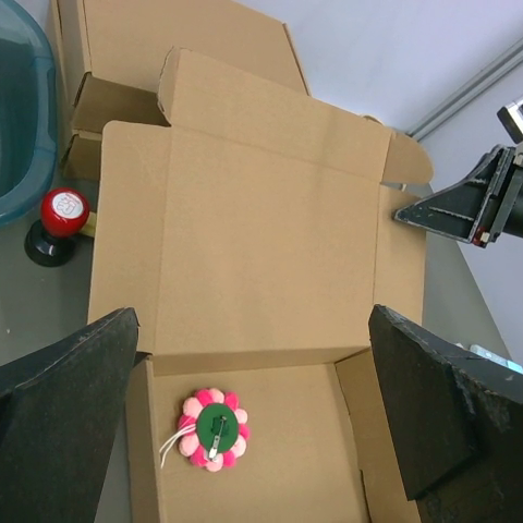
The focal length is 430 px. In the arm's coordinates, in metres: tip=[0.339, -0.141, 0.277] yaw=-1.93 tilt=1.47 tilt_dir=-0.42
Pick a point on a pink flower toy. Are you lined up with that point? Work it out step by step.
Pink flower toy: pixel (213, 433)
Spot straight below the gripper: (84, 438)
Gap right in the picture ≈ 0.105 m
Gap up in the picture ≈ 0.014 m
Picture right, in the arm's axes = (cos(yaw), sin(yaw)) = (cos(-1.93), sin(-1.93)) = (-0.352, -0.936)
Picture up, in the arm's axes = (-sin(yaw), cos(yaw)) = (0.936, -0.352)
Move = gap right × picture right + gap up × picture up = 0.105 × (-0.352, -0.936) + 0.014 × (0.936, -0.352) = (-0.024, -0.103) m
Target = tip + move = (0.339, -0.141) + (-0.024, -0.103) = (0.315, -0.244) m
Distance to move = √((-0.024)² + (-0.103)²) = 0.106 m
Lined up (within 0.02 m)? 0.106 ≥ 0.02, so no
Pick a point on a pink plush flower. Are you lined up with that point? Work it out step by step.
Pink plush flower: pixel (191, 447)
Spot straight below the gripper: (84, 438)
Gap right in the picture ≈ 0.087 m
Gap up in the picture ≈ 0.001 m
Picture right, in the arm's axes = (cos(yaw), sin(yaw)) = (cos(-1.93), sin(-1.93)) = (-0.352, -0.936)
Picture up, in the arm's axes = (-sin(yaw), cos(yaw)) = (0.936, -0.352)
Move = gap right × picture right + gap up × picture up = 0.087 × (-0.352, -0.936) + 0.001 × (0.936, -0.352) = (-0.030, -0.082) m
Target = tip + move = (0.339, -0.141) + (-0.030, -0.082) = (0.309, -0.223) m
Distance to move = √((-0.030)² + (-0.082)²) = 0.087 m
Lined up (within 0.02 m)? 0.087 ≥ 0.02, so no
